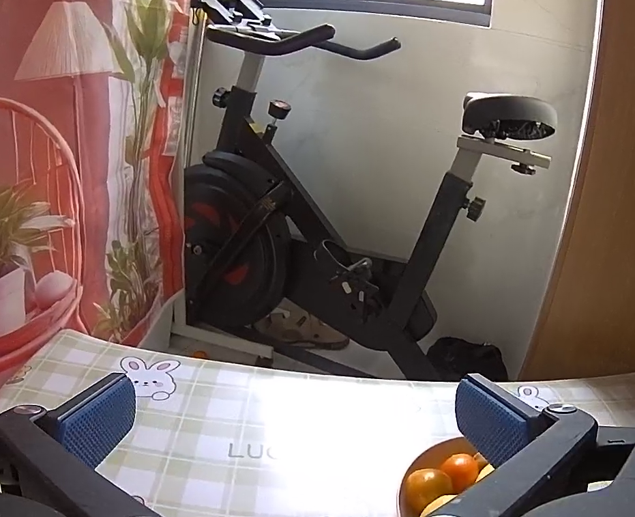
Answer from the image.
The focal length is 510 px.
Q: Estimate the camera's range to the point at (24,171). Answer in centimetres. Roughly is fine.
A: About 61 cm.
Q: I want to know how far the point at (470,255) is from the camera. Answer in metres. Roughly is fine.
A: Estimated at 1.42 m.
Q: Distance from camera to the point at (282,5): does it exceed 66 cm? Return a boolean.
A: true
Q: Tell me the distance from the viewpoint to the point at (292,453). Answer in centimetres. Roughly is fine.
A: The point at (292,453) sits about 47 cm away.
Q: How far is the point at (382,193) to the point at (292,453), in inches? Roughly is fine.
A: Best guess: 42 in.
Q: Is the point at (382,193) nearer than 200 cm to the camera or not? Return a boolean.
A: true
